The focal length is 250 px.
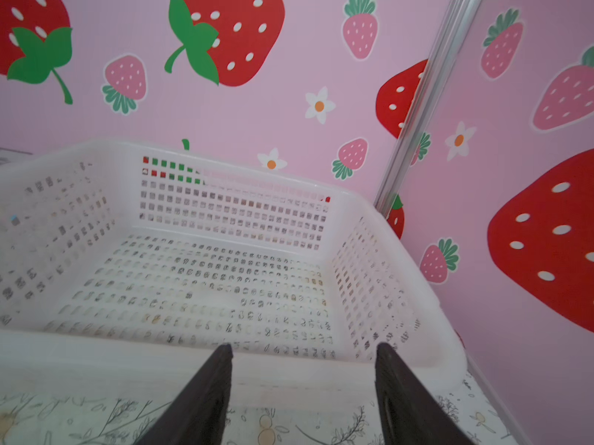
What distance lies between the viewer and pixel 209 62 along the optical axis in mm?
444

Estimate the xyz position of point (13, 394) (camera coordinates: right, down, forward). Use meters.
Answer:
(-0.195, 0.111, 0.181)

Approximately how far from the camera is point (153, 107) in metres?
0.47

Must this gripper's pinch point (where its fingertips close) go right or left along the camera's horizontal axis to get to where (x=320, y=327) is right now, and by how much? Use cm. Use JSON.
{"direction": "right", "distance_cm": 2.5}

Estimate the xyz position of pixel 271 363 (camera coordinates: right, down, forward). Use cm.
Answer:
(-1.4, 7.2, 13.9)

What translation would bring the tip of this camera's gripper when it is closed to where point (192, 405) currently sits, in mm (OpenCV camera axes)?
(-29, -3, -28)

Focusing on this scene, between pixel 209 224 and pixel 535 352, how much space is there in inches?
16.44

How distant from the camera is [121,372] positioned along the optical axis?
0.13 m

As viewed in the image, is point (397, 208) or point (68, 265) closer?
point (68, 265)

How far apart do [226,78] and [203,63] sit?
0.04 meters

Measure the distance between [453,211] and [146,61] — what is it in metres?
0.57

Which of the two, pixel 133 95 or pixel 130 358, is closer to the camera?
pixel 130 358

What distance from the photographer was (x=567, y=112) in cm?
26.5

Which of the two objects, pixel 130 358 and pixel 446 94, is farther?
pixel 446 94

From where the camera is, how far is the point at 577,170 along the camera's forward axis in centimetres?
25.2

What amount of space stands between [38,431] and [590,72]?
0.55 m

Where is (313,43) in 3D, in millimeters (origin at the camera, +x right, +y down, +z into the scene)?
(31, -305, 447)

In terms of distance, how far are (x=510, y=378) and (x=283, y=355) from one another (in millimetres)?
276

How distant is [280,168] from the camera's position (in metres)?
0.55

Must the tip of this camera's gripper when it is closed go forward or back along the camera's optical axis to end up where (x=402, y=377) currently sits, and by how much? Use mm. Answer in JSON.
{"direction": "back", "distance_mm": 21}

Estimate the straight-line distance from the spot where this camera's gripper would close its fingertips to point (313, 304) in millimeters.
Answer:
214

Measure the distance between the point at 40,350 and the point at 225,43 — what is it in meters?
0.47

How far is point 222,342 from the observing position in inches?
9.47

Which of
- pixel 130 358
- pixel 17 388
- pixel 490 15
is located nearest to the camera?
pixel 130 358

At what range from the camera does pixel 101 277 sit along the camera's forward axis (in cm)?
26.9

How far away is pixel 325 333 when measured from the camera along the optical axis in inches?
10.83

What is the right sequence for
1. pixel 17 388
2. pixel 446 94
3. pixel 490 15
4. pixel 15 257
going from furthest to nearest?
pixel 446 94, pixel 490 15, pixel 15 257, pixel 17 388
